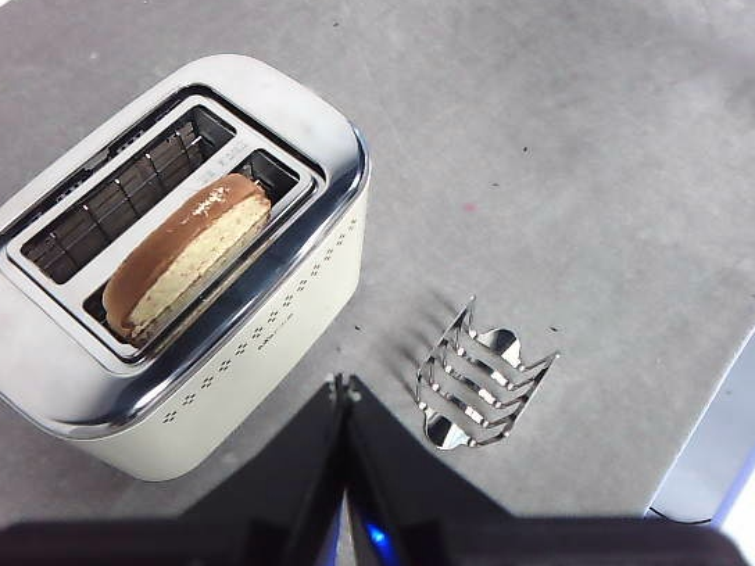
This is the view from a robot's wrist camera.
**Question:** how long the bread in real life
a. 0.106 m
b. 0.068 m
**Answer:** a

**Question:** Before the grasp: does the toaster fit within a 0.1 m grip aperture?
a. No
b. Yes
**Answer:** a

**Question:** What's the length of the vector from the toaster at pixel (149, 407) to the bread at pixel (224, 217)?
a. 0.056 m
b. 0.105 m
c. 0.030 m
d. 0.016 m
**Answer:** b

